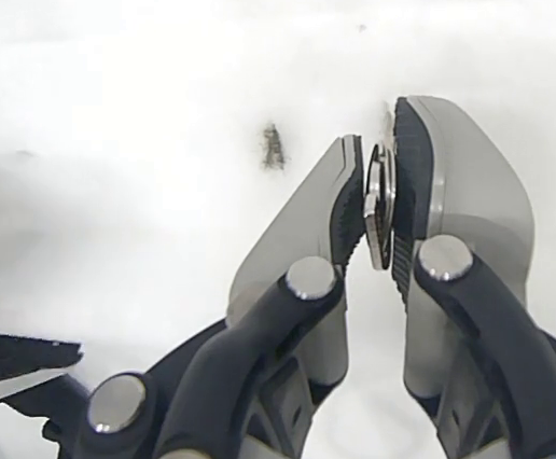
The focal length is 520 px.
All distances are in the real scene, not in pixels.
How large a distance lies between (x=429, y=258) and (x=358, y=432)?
0.221 m

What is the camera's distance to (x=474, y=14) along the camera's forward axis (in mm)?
136

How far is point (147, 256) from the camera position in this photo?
0.257m

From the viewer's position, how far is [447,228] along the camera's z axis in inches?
3.67

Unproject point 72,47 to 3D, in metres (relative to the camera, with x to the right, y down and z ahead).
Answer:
(-0.077, -0.067, 0.200)

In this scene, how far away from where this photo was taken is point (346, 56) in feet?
0.522

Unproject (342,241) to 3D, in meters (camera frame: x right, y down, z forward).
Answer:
(0.012, 0.003, 0.106)

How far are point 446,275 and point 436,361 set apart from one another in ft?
0.057

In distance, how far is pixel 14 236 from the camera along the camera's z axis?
283 mm

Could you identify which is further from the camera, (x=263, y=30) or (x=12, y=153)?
(x=12, y=153)

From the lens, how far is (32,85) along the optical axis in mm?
221

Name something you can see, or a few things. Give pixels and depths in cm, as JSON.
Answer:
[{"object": "key", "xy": [375, 207], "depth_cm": 11.5}]

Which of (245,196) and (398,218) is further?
(245,196)

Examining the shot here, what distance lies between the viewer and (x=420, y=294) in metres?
0.080

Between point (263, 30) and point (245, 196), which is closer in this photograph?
point (263, 30)

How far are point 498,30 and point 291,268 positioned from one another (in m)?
0.099

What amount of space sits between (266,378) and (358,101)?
111mm

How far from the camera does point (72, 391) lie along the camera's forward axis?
0.332 meters
